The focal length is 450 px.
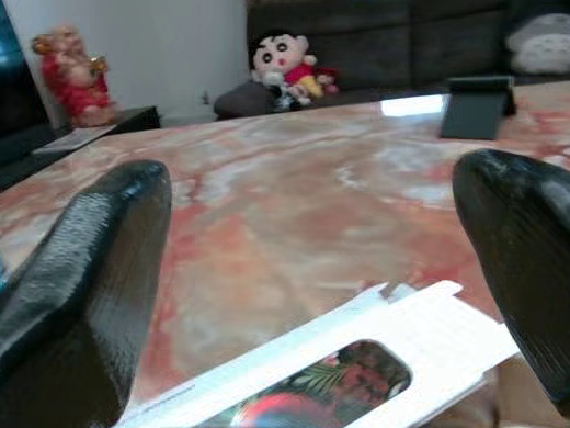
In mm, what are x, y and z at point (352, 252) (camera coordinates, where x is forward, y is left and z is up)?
(355, -52, -31)

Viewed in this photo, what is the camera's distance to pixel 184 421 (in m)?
0.195

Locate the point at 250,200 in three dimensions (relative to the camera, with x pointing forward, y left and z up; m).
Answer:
(0.481, 0.039, 0.015)

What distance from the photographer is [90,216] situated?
6.5 centimetres

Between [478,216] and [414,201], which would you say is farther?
[414,201]

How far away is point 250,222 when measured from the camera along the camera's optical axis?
433 millimetres

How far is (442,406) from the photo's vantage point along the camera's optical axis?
0.187 m

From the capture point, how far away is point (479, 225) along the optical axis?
0.301 ft

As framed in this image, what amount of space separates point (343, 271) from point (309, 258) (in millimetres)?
34

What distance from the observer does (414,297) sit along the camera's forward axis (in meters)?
0.246

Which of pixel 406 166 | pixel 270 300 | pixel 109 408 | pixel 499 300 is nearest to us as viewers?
pixel 109 408

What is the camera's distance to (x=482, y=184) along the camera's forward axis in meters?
0.088

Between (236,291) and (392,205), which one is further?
(392,205)

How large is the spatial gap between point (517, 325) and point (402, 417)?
0.385 ft

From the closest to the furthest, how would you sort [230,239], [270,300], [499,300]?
[499,300], [270,300], [230,239]

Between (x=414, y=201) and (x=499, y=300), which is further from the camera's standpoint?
(x=414, y=201)

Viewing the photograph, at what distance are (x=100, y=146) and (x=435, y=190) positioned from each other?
2.165ft

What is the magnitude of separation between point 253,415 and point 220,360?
0.080 meters

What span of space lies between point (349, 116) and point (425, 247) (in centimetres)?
42.7

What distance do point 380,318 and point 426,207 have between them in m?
0.195

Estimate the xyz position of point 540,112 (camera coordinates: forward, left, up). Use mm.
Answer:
(599, -336, 134)

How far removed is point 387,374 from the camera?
0.201 meters

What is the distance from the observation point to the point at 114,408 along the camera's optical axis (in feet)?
0.228
